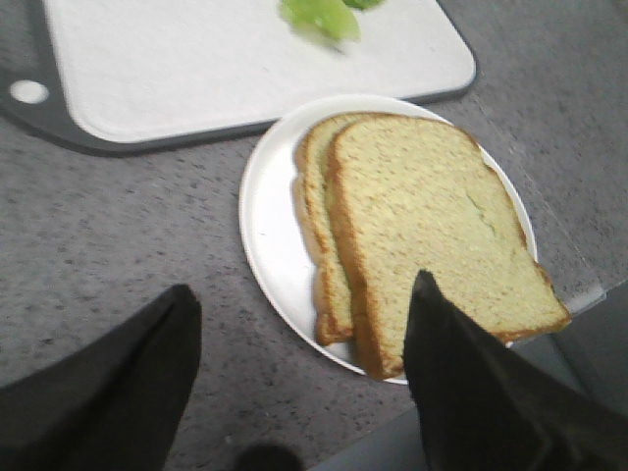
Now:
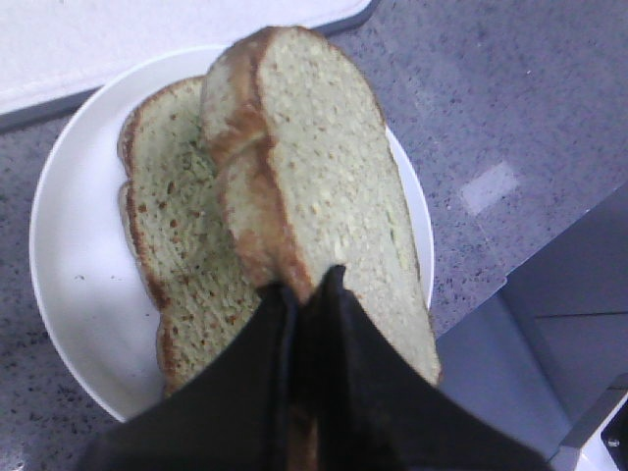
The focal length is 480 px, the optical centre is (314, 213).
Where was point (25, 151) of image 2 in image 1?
[234, 153]
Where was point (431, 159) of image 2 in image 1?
[527, 191]
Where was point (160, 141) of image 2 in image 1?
[326, 145]
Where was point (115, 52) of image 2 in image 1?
[293, 98]
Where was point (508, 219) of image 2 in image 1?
[603, 247]
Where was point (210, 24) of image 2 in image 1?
[354, 86]
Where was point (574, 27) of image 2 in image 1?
out of view
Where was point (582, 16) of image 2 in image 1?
out of view
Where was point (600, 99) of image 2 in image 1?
out of view
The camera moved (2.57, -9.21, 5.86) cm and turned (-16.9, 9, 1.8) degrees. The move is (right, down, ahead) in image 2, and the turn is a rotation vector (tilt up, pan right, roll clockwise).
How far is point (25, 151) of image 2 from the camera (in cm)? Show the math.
Same point in image 1: (234, 153)
Lens distortion: small
Without the rotation = (234, 153) rotated by (16.9, -9, -1.8) degrees = (138, -3)
Parallax in y = -3 - 151 = -154 px
Pixels from centre = -3 - 213 = -216 px
Depth = (focal length × move down - pixels from centre × move ahead) / parallax = (480 × (-9.21) - (-216) × 5.86) / (-154) = (-4420.8 - (-1265.76)) / (-154) = -3155.04 / (-154) = 20.5 cm
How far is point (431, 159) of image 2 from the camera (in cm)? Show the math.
Same point in image 1: (527, 191)
Lens distortion: small
Without the rotation = (527, 191) rotated by (16.9, -9, -1.8) degrees = (448, 42)
Parallax in y = 42 - 159 = -117 px
Pixels from centre = 42 - 213 = -171 px
Depth = (focal length × move down - pixels from centre × move ahead) / parallax = (480 × (-9.21) - (-171) × 5.86) / (-117) = (-4420.8 - (-1002.06)) / (-117) = -3418.74 / (-117) = 29.2 cm
